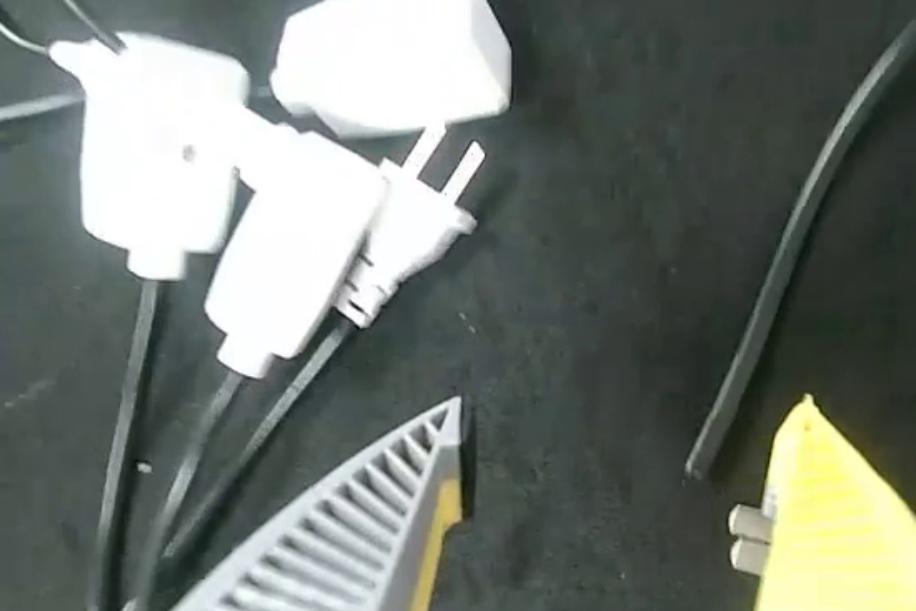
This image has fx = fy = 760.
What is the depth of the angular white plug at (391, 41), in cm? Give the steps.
Actual span: about 5.8 cm
Opposite edges: (272, 87), (488, 4)
Span in the image = sqrt((488 - 272)^2 + (87 - 4)^2) = 231 px
Depth = focal length * actual span / span in the image = 760 * 5.8 / 231 = 19.1 cm
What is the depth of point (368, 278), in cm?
19.0
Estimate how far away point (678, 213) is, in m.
0.180
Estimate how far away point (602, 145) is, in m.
0.188
